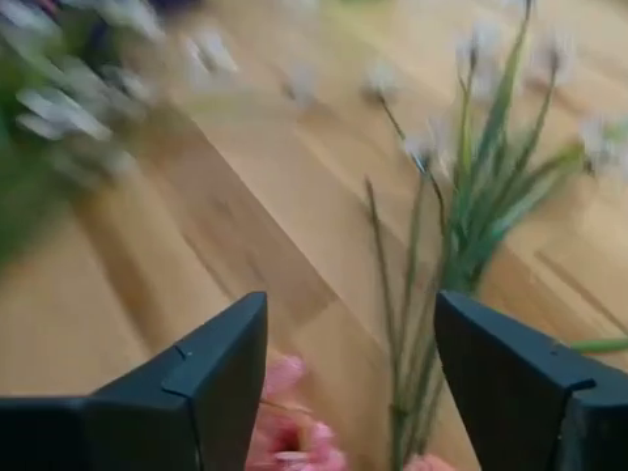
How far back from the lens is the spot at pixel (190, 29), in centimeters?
31.1cm
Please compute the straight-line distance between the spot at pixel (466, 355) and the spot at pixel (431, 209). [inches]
5.6in
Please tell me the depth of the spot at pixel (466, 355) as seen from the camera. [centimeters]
8.8cm
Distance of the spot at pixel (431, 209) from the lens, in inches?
8.7in
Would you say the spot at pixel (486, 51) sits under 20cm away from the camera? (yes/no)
No
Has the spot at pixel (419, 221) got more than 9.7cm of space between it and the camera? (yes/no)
Yes
